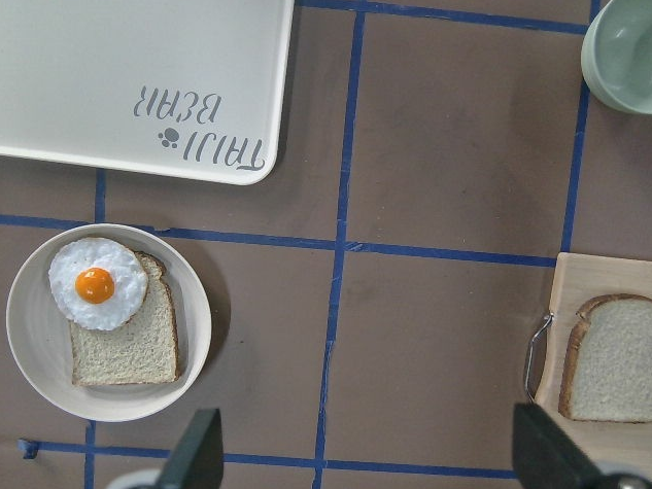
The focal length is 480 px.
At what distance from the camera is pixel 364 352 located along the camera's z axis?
506 mm

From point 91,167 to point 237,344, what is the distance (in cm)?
23.2

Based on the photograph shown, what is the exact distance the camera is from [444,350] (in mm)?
508

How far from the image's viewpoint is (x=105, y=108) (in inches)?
18.55

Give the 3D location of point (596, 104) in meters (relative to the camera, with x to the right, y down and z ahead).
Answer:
(0.278, -0.144, 0.481)

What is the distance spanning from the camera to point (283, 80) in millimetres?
465

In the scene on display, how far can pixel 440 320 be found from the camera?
50.4cm

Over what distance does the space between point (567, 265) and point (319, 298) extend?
257 mm

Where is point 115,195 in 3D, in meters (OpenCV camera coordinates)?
(-0.212, -0.050, 0.482)

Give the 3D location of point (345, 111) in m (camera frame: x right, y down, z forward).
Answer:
(0.020, -0.134, 0.477)

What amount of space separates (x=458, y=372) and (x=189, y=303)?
0.293m

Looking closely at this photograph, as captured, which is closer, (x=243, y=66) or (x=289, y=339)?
(x=243, y=66)

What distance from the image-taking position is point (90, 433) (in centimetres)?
51.0

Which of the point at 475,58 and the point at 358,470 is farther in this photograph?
the point at 358,470

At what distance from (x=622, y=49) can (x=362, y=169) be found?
0.284m

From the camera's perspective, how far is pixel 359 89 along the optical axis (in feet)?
1.558

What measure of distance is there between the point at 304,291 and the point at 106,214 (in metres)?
0.215

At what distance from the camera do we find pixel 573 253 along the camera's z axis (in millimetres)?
493

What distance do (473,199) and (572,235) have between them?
113 mm

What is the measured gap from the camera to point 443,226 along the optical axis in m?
0.493
